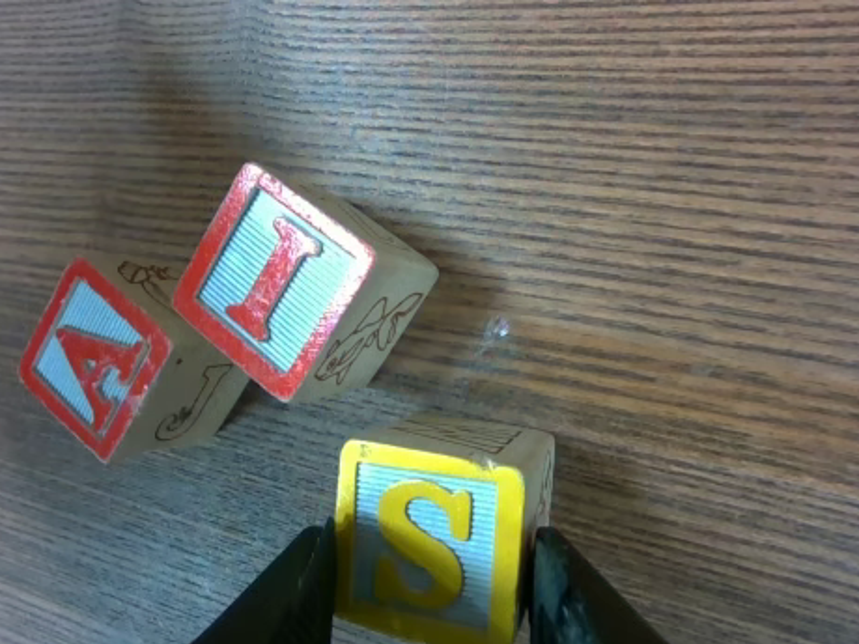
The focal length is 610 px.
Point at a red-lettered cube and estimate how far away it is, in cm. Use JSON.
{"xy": [126, 374], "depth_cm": 11.0}
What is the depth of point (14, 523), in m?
0.163
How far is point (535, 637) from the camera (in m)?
0.088
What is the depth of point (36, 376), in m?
0.117
